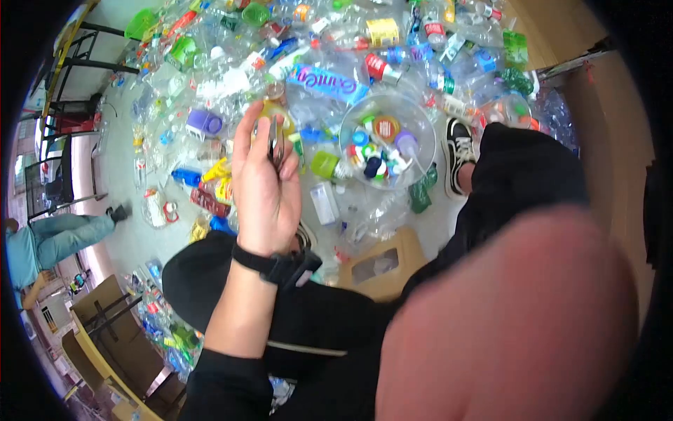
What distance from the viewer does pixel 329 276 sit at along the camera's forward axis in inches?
29.98

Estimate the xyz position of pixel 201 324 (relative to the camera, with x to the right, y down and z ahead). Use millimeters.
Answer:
(-169, 140, 208)

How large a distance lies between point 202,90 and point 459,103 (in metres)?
0.817

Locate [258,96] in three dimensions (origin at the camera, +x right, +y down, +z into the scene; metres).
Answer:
(-0.228, -0.353, 0.546)

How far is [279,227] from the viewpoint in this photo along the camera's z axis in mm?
216

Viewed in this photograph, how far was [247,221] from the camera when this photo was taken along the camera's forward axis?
19.9 centimetres

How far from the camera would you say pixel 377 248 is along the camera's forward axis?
2.294 ft

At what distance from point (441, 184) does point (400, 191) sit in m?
0.157

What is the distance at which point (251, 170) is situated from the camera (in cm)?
19.6

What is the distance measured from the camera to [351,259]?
723 millimetres

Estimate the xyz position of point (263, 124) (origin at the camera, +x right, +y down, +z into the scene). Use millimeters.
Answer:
(-78, -99, 214)

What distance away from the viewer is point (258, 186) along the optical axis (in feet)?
0.641

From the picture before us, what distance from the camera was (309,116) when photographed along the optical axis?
641 millimetres

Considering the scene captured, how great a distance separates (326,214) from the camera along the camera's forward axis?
2.260 feet
